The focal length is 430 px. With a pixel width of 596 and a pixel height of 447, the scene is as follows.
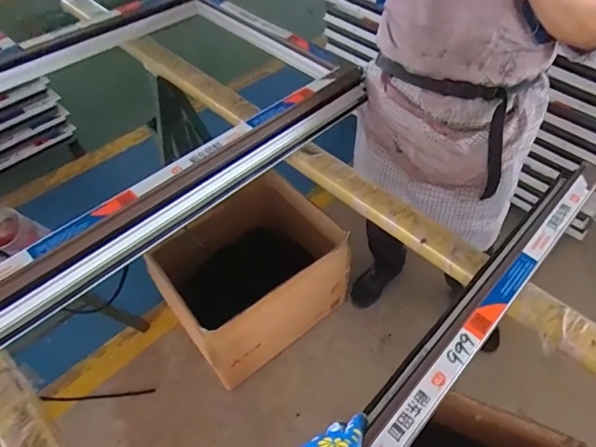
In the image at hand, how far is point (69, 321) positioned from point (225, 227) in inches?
21.53

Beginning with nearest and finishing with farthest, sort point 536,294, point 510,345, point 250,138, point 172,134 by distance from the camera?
point 536,294
point 250,138
point 172,134
point 510,345

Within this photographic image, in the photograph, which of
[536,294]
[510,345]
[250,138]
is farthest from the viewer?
[510,345]

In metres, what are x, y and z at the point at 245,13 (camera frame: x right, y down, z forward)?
(-0.122, -0.495, 1.022)

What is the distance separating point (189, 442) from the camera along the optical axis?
1301 millimetres

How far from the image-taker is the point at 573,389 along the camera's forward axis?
1.30 meters

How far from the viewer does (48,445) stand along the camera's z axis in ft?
1.72

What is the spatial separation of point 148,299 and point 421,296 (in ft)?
3.11

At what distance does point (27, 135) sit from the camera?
1775 millimetres

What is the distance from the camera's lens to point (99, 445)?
130.8 cm

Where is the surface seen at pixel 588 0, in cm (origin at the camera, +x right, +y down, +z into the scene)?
(40.2, -30.9, 56.2)

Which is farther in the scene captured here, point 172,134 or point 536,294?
point 172,134

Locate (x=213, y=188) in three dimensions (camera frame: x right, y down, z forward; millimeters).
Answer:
(-145, -61, 755)

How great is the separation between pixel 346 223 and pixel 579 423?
993 millimetres

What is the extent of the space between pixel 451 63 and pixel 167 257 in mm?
1068

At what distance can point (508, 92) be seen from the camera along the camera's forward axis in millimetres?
715

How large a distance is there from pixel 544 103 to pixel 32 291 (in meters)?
0.88

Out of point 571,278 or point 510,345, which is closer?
point 510,345

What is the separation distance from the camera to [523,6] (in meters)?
0.60

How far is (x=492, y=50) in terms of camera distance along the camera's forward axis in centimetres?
64.2

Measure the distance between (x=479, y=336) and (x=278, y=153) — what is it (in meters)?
0.50

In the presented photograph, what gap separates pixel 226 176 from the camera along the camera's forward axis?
2.515 ft

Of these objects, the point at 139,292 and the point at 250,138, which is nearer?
the point at 250,138
